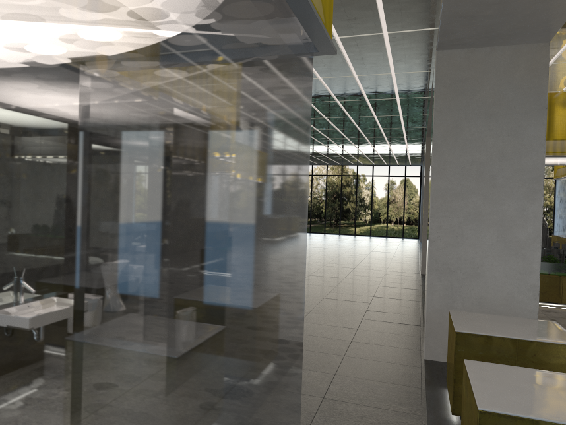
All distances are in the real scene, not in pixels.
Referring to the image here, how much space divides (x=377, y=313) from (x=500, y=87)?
6451 millimetres

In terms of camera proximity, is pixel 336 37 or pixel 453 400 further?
pixel 336 37

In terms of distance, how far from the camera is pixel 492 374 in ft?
19.1

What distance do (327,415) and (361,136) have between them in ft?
73.2

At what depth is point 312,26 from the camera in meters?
3.95

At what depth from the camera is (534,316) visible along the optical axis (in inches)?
413

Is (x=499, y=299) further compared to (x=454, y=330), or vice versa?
(x=499, y=299)

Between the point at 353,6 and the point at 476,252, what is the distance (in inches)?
181

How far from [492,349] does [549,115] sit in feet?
39.3

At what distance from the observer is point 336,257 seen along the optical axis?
29.5 m

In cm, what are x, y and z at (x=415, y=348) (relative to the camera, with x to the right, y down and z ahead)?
(235, 254, 1154)

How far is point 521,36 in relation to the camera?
10004 mm

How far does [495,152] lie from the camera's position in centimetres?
1057

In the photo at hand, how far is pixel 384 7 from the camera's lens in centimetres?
993

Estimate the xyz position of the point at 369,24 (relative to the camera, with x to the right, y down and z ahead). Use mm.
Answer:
(1491, -3379, 10841)

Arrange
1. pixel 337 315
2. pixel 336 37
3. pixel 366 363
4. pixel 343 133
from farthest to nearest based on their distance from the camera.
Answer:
pixel 343 133 > pixel 337 315 > pixel 336 37 > pixel 366 363

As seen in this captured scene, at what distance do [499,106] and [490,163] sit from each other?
945mm

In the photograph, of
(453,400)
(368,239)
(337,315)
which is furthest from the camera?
(368,239)

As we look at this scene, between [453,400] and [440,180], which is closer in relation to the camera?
[453,400]

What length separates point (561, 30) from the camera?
11654 millimetres

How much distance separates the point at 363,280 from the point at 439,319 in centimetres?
1044

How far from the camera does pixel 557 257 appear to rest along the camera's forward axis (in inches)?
793

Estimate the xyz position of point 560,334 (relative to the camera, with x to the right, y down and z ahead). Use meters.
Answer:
(3.27, 1.49, 8.04)
